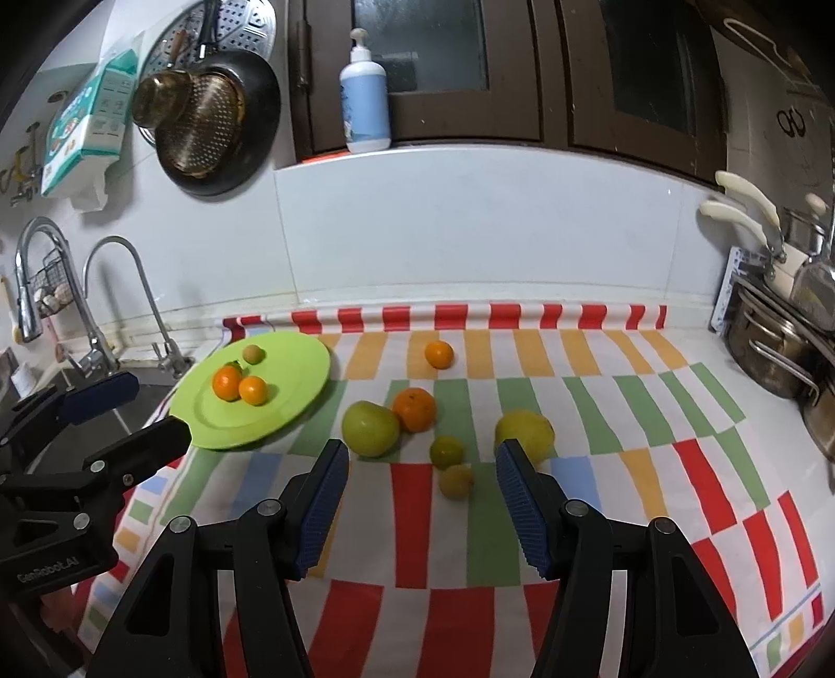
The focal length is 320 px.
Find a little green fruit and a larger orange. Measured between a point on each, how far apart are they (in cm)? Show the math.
Little green fruit: pixel (446, 452), depth ~ 24.9 cm
Larger orange: pixel (414, 409), depth ~ 28.1 cm
Offset across the image ~ 4.1 cm
Depth offset = 28.1 - 24.9 = 3.2 cm
Straight-line distance = sqrt(offset across the image**2 + depth offset**2) = sqrt(4.1**2 + 3.2**2) = 5.2 cm
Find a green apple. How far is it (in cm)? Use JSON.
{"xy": [370, 428], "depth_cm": 25.3}
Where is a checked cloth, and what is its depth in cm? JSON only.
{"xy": [652, 416], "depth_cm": 27.9}
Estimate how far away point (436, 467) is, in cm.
25.7
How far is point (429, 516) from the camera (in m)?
0.222
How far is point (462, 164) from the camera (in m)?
0.341
